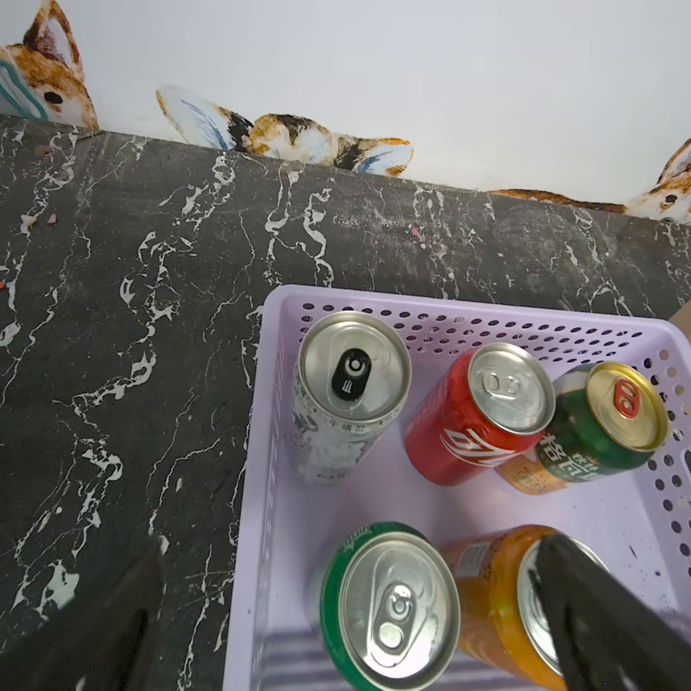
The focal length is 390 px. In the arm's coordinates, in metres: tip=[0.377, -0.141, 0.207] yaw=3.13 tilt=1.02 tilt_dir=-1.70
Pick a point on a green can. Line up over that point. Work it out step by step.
Green can: pixel (382, 588)
Spot straight below the gripper: (300, 575)
Gap right in the picture ≈ 0.028 m
Gap up in the picture ≈ -0.008 m
Picture right, in the arm's axes = (cos(yaw), sin(yaw)) = (cos(3.13), sin(3.13)) = (-1.000, 0.012)
Picture up, in the arm's axes = (-sin(yaw), cos(yaw)) = (-0.012, -1.000)
Move = gap right × picture right + gap up × picture up = 0.028 × (-1.000, 0.012) + (-0.008) × (-0.012, -1.000) = (-0.028, 0.008) m
New position = tip + move = (0.377, -0.141) + (-0.028, 0.008) = (0.349, -0.133) m
Distance to move = √((-0.028)² + 0.008²) = 0.029 m
Lined up before moving (within 0.02 m)? 0.029 ≥ 0.02, so no
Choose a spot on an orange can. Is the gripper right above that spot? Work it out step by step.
Orange can: pixel (504, 627)
Spot straight below the gripper: (300, 575)
Gap right in the picture ≈ 0.088 m
Gap up in the picture ≈ -0.022 m
Picture right, in the arm's axes = (cos(yaw), sin(yaw)) = (cos(3.13), sin(3.13)) = (-1.000, 0.012)
Picture up, in the arm's axes = (-sin(yaw), cos(yaw)) = (-0.012, -1.000)
Move = gap right × picture right + gap up × picture up = 0.088 × (-1.000, 0.012) + (-0.022) × (-0.012, -1.000) = (-0.088, 0.023) m
New position = tip + move = (0.377, -0.141) + (-0.088, 0.023) = (0.289, -0.118) m
Distance to move = √((-0.088)² + 0.023²) = 0.091 m
Lined up (within 0.02 m)? 0.091 ≥ 0.02, so no
